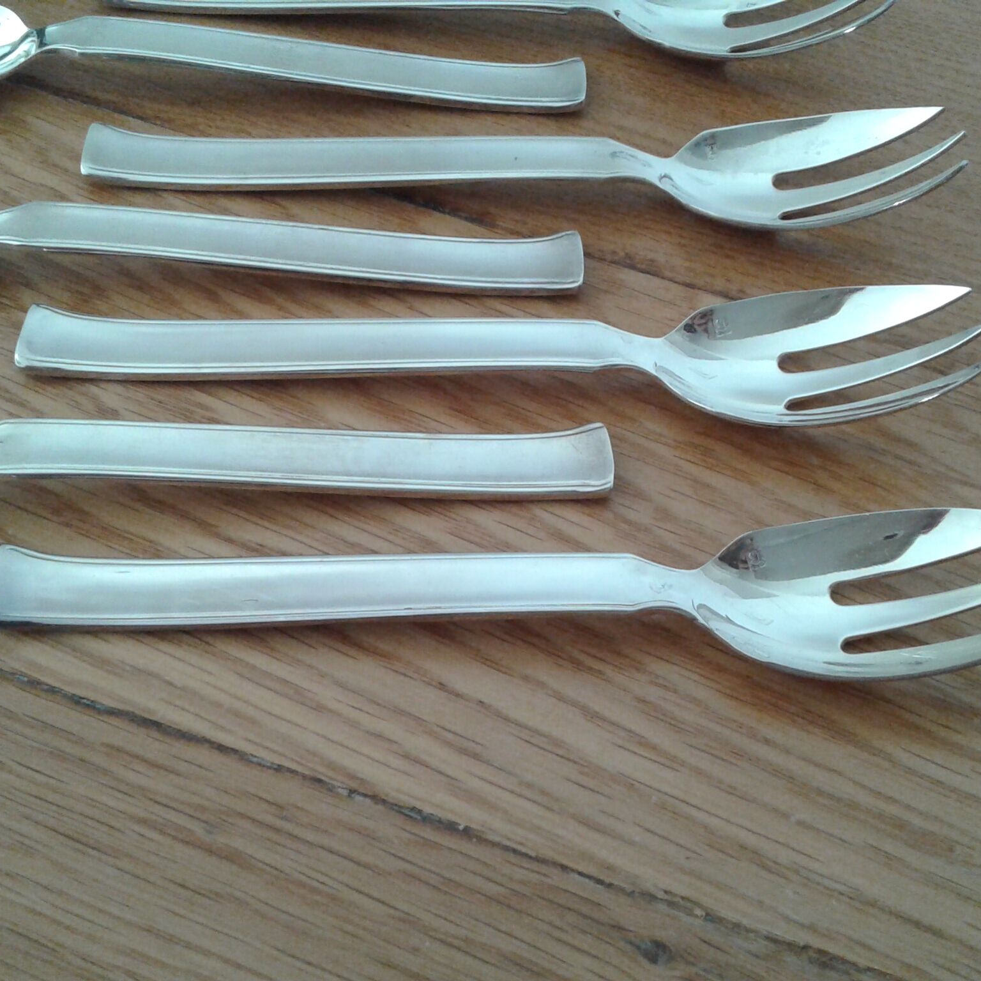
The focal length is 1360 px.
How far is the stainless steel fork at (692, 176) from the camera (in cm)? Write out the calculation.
Endpoints: (109, 182), (965, 165)
Real size ≈ 15.4 cm
Apparent size = √((965 - 109)² + (182 - 165)²) = 856 px
Depth = focal length × real size / apparent size = 1360 × 15.4 / 856 = 24.5 cm
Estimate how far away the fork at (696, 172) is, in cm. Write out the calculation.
Endpoints: (119, 183), (964, 166)
Real size ≈ 15.2 cm
Apparent size = √((964 - 119)² + (183 - 166)²) = 845 px
Depth = focal length × real size / apparent size = 1360 × 15.2 / 845 = 24.5 cm
